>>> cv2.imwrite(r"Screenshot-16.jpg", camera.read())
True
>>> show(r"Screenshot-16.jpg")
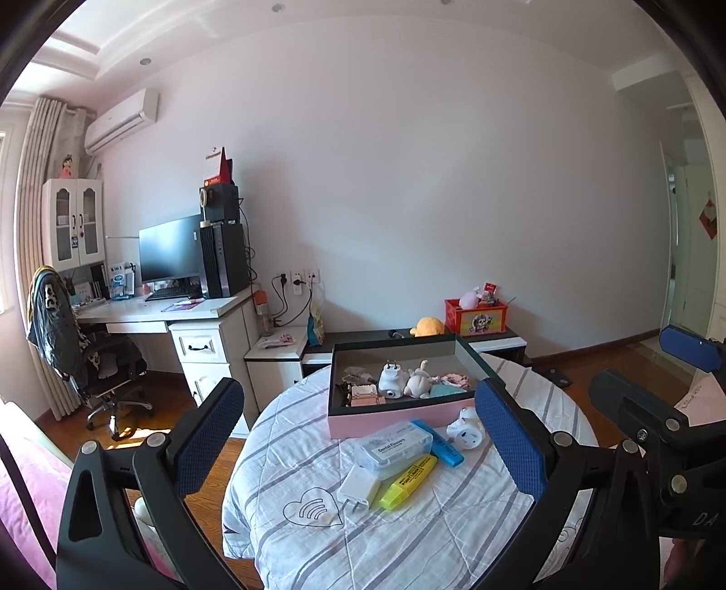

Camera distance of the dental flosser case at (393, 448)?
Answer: 29.8 cm
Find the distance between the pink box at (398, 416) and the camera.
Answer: 37.9 cm
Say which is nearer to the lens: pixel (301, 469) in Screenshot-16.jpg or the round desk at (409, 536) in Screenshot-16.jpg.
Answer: The round desk at (409, 536) in Screenshot-16.jpg
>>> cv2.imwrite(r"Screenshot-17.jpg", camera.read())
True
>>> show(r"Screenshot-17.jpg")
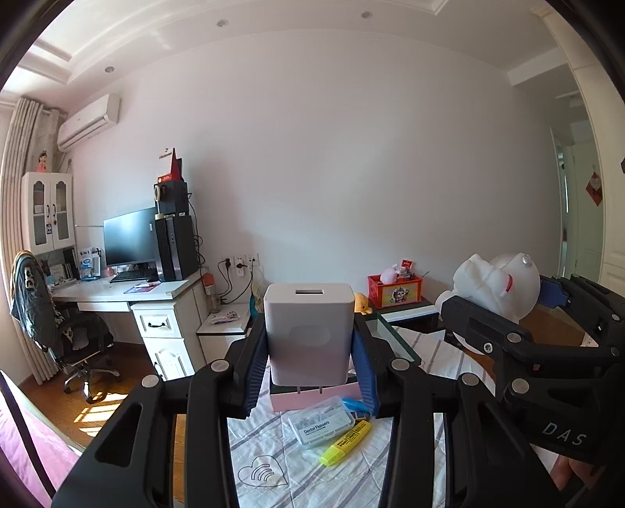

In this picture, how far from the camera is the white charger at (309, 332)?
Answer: 10.1 cm
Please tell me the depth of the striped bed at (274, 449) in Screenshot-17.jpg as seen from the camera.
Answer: 27.1 cm
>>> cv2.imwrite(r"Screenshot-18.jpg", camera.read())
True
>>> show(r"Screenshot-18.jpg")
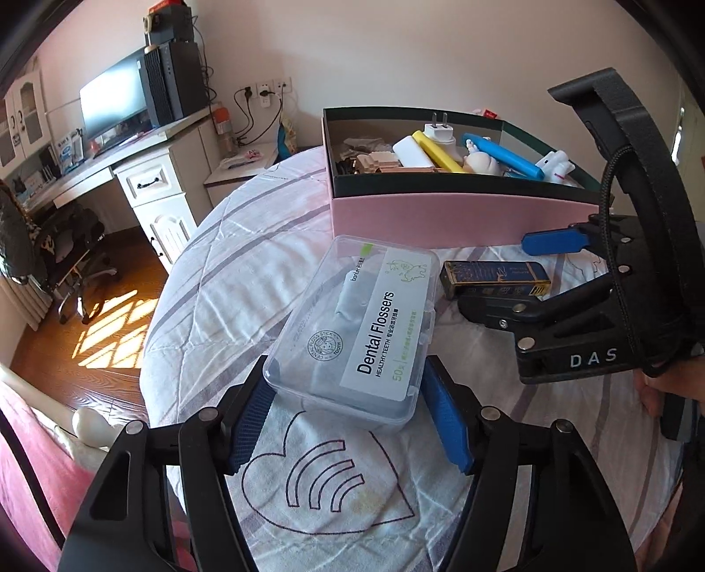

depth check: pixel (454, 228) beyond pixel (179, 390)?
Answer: Yes
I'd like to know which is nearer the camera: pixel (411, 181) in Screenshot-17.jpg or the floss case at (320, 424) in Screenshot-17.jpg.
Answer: The floss case at (320, 424) in Screenshot-17.jpg
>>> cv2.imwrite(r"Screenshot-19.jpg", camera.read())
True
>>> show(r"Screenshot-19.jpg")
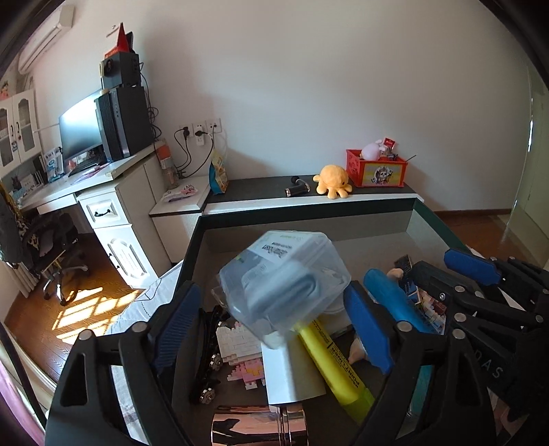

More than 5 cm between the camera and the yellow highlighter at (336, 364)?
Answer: Yes
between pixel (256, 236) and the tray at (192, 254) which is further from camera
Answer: Pixel (256, 236)
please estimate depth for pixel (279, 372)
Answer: 10.3 cm
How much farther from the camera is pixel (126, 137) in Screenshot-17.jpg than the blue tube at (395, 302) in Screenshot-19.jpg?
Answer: 124.3 cm
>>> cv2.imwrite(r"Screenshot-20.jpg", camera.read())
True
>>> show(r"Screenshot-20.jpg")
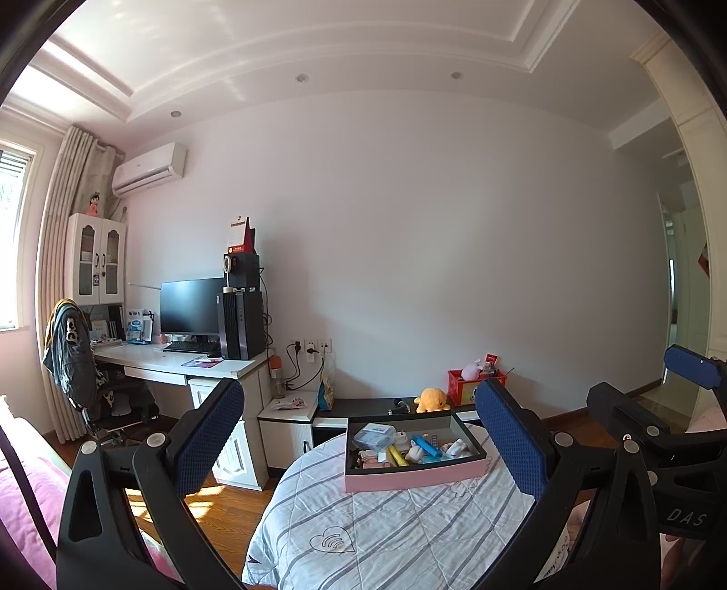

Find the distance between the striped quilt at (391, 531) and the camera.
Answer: 32.7 cm
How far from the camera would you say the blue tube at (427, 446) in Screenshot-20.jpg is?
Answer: 51.8 cm
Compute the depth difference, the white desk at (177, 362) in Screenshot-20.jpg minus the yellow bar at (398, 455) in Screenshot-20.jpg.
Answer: 78.0 cm
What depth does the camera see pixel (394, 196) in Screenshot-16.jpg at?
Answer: 149.8 cm
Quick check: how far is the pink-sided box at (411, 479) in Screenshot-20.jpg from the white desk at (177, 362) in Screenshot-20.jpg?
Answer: 138.9 cm
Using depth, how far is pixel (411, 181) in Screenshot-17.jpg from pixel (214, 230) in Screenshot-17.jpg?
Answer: 141.8 cm
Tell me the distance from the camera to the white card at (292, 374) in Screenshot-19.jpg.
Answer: 10.2 cm
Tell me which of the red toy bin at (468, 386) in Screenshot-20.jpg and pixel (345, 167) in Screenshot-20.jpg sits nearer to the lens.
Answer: The red toy bin at (468, 386) in Screenshot-20.jpg
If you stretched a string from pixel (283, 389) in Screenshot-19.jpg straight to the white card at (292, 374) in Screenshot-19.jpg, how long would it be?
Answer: 1.1 cm
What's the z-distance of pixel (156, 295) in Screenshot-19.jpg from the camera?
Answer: 20.4 cm
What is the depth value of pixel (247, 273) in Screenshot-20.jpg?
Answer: 147.6 cm
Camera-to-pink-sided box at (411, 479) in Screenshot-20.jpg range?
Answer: 44.4 cm
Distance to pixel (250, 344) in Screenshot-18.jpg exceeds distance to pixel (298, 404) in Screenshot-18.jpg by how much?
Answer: 2.7 cm
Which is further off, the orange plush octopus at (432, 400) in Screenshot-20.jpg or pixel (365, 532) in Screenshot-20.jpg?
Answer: The orange plush octopus at (432, 400) in Screenshot-20.jpg
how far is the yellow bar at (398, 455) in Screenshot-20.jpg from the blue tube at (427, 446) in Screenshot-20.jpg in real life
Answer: 6.5 cm
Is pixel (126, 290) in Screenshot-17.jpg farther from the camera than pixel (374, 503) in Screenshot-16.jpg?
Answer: Yes
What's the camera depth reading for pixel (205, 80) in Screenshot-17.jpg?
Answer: 134.3 cm
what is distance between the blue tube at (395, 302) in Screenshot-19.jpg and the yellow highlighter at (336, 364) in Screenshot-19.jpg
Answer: 5.9 cm
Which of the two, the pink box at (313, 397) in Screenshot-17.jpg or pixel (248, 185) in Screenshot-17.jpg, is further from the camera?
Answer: Pixel (248, 185) in Screenshot-17.jpg
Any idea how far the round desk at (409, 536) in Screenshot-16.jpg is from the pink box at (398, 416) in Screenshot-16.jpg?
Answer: 18.7 cm
